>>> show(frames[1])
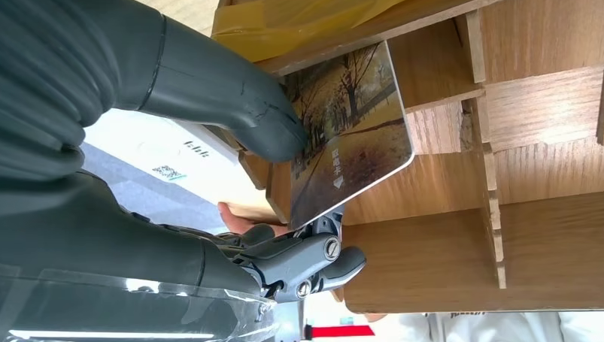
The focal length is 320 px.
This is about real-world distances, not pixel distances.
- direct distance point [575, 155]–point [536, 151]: 20mm
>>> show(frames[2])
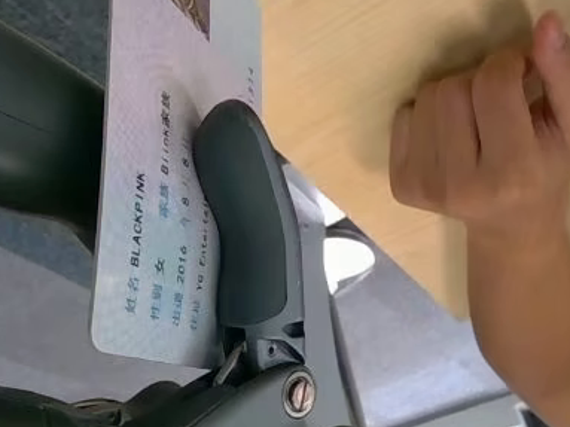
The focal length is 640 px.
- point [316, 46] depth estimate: 318mm
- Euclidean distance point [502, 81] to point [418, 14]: 52mm
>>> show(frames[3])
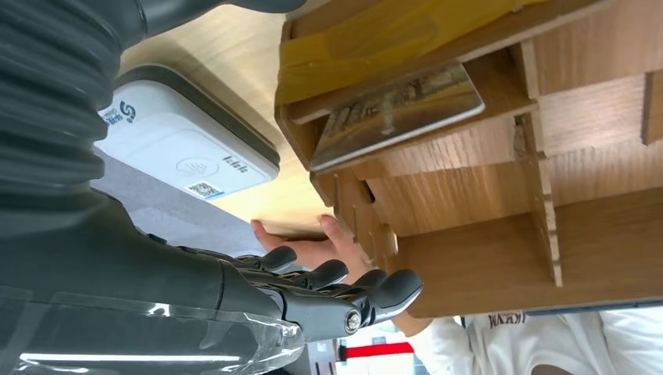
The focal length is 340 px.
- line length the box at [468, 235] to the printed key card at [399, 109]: 159mm
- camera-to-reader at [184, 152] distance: 243mm
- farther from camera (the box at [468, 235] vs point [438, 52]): The box at [468, 235]
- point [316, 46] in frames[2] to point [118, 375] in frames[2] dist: 1933mm
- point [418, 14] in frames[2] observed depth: 314mm
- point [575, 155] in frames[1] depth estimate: 169mm
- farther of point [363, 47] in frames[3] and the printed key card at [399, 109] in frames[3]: Point [363, 47] in frames[3]
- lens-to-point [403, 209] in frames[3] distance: 243mm
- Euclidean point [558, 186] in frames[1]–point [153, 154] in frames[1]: 282mm
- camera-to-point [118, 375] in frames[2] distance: 2060mm
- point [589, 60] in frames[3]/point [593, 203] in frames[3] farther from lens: Point [593, 203] in frames[3]
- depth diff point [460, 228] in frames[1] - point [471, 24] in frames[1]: 106mm
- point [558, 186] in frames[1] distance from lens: 186mm
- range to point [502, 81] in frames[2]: 321mm
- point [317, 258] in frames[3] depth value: 463mm
